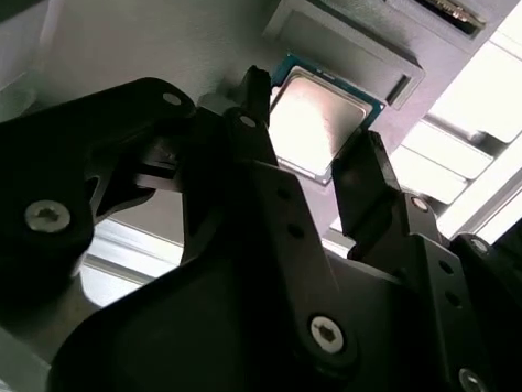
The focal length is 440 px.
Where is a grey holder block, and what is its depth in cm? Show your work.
Position in the image: (317, 32)
Edges: (275, 10), (415, 88)
Size in the image = √((415 − 275)² + (88 − 10)²) = 160 px
Actual size ≈ 5.7 cm
Depth = focal length × actual size ÷ size in the image = 440 × 5.7 ÷ 160 = 15.7 cm
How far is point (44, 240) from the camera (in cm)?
6.2
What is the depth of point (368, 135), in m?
0.147
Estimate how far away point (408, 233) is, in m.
0.107
